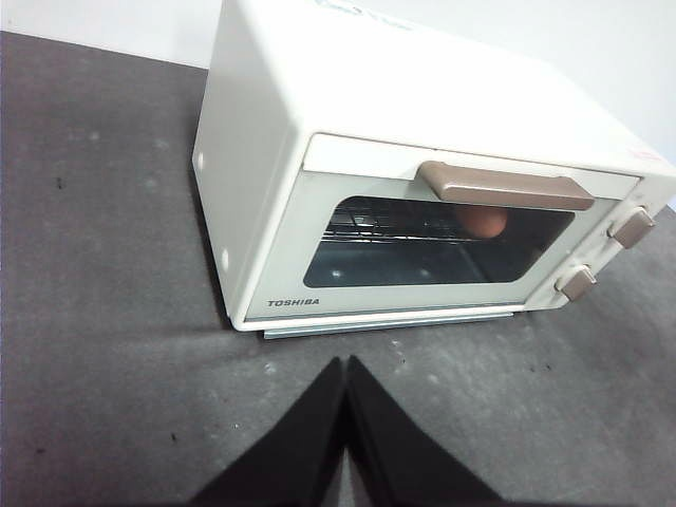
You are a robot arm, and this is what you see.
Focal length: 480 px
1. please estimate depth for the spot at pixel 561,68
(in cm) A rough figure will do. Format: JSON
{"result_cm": 78}
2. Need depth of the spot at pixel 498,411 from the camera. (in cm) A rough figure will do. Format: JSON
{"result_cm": 42}
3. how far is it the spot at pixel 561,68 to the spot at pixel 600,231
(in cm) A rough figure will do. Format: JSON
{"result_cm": 47}
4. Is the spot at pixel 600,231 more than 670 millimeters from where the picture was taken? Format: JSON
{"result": false}
